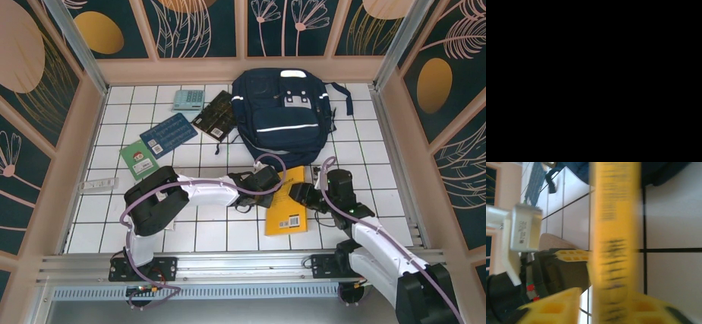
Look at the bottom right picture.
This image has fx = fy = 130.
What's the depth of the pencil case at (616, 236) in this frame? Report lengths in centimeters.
Somewhere near 5.3 centimeters.
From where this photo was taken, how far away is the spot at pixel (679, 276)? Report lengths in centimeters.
Looks like 11.4 centimeters.
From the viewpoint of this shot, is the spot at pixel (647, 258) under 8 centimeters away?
No.
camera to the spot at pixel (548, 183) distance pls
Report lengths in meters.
Estimated at 0.346 meters.
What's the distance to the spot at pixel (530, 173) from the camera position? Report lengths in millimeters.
Looks like 570 millimeters.
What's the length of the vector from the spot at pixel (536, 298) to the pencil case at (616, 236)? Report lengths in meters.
That's roughly 0.115 meters.
